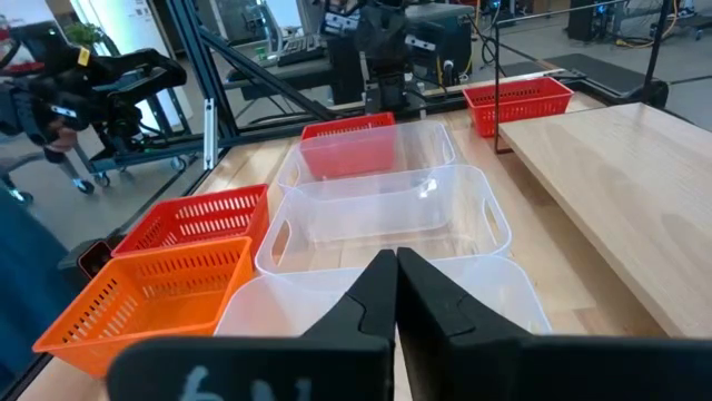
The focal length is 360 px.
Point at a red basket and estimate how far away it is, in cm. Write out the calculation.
Pixel: (345, 156)
Edge pixels: (303, 153), (394, 140)
Size in the image = √((394 - 303)² + (153 - 140)²) = 92 px
Real size ≈ 13.9 cm
Depth = focal length × real size / size in the image = 360 × 13.9 / 92 = 54.4 cm
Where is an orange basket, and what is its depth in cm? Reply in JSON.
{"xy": [159, 293], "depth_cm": 39.0}
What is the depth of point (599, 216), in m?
0.31
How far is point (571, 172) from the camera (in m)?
0.37
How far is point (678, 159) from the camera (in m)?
0.35
